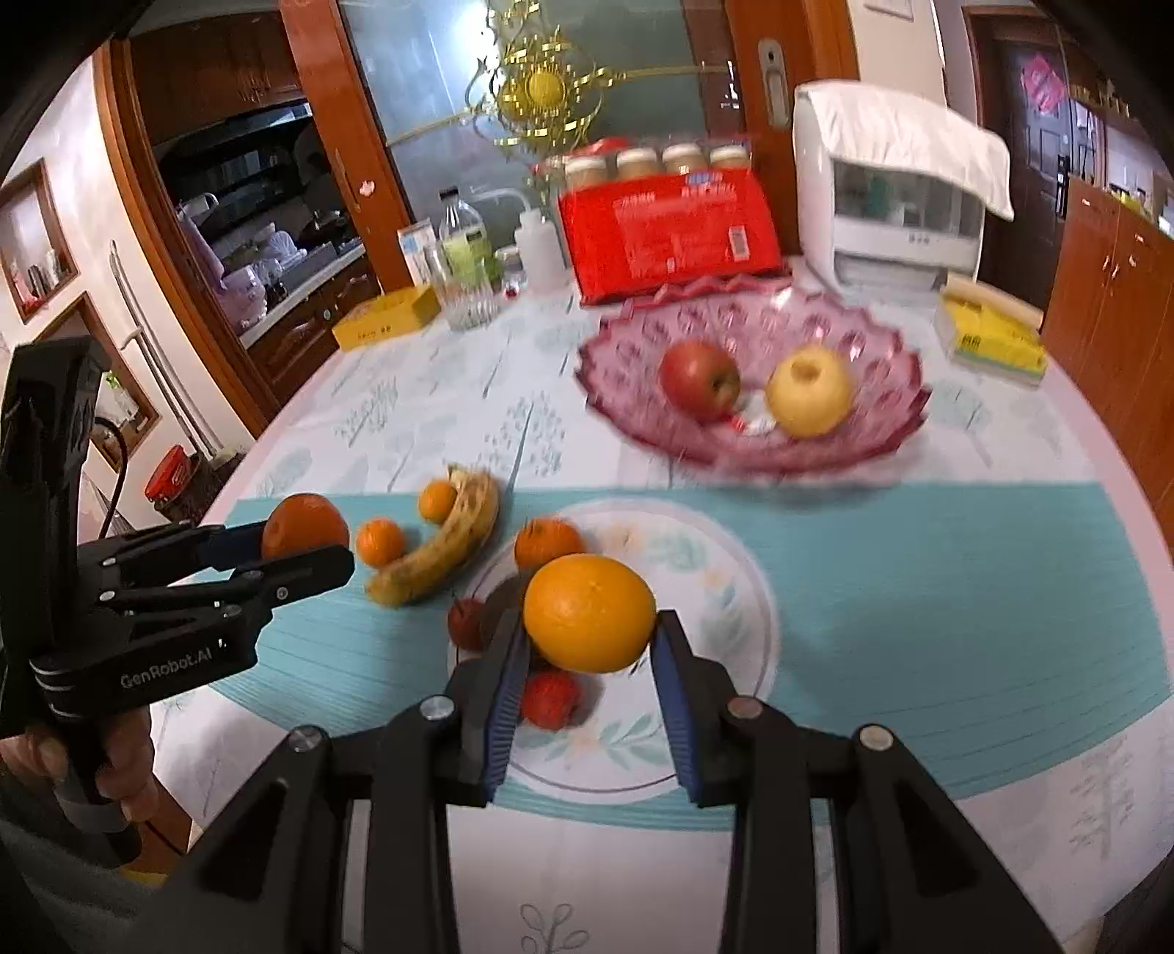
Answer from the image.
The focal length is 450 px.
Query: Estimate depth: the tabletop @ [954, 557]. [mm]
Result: 234
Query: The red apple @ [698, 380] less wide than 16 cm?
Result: Yes
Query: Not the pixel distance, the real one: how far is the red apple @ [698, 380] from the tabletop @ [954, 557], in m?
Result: 0.233
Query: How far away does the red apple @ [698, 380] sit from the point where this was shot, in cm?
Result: 32.4
